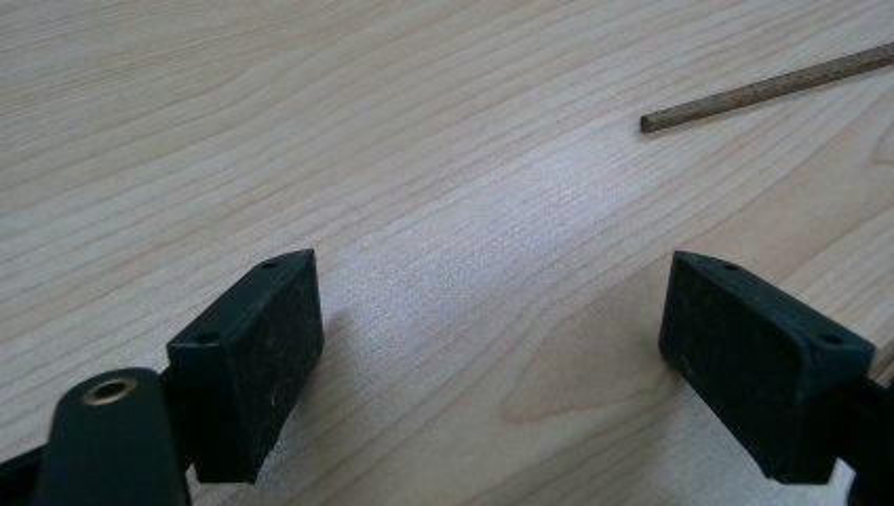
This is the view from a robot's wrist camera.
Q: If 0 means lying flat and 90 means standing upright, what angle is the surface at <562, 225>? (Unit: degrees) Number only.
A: 0
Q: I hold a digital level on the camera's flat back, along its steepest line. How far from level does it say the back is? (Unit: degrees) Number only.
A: 28
